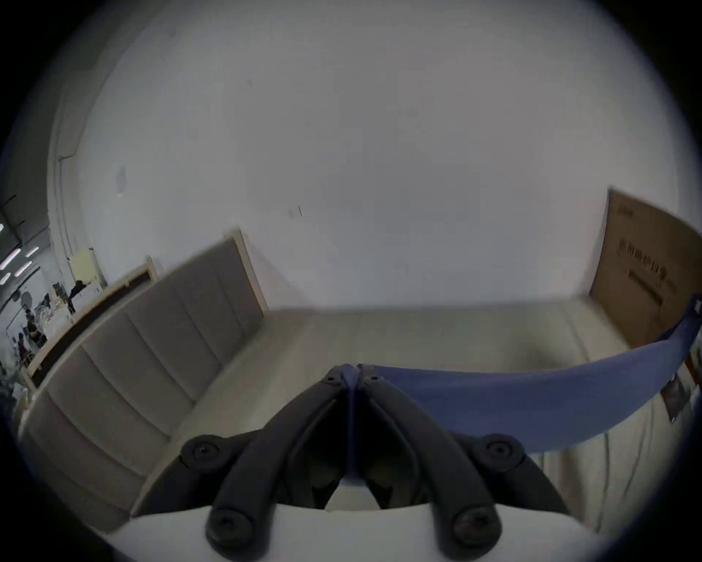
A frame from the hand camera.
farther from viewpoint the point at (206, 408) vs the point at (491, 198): point at (491, 198)
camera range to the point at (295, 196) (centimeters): 63.5
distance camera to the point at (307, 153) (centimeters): 55.8
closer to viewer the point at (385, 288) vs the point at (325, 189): point at (325, 189)
